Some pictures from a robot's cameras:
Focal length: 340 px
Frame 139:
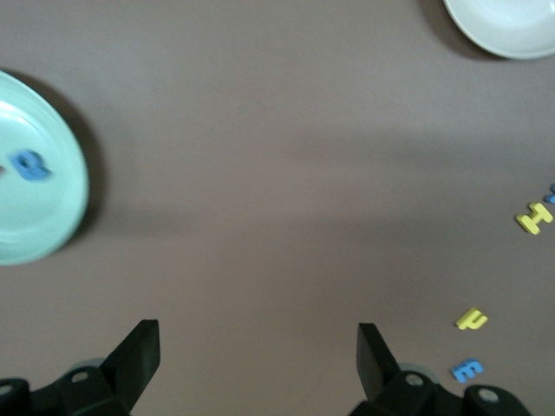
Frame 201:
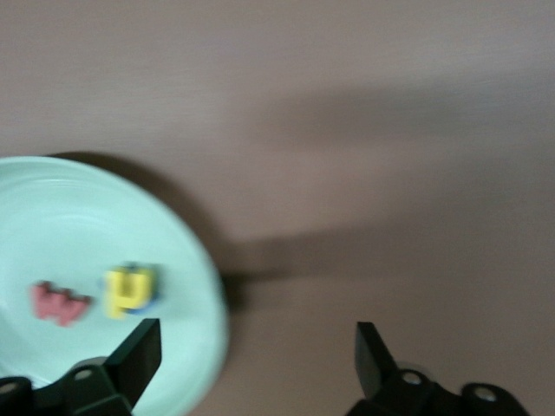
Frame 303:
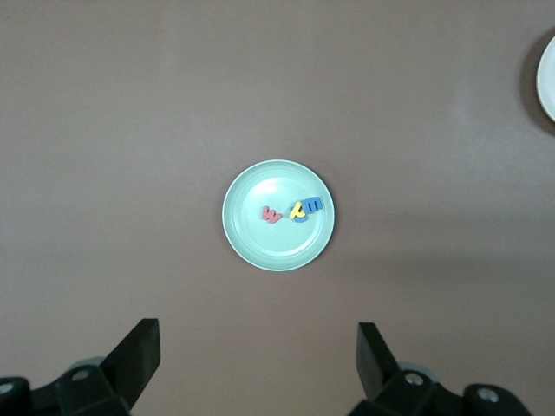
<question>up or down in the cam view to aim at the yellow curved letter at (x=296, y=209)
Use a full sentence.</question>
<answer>To face the yellow curved letter at (x=296, y=209) head-on, the arm should shift in its camera frame up.</answer>
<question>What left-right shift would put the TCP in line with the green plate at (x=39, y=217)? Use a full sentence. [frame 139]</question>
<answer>To line the gripper up with the green plate at (x=39, y=217), it needs to move 24.9 cm to the left.</answer>
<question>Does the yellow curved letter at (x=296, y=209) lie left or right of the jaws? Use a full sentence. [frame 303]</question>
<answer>To reach the yellow curved letter at (x=296, y=209), the hand has to go right.</answer>
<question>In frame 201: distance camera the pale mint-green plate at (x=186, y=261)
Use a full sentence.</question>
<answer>The pale mint-green plate at (x=186, y=261) has a depth from the camera of 20.8 cm.</answer>
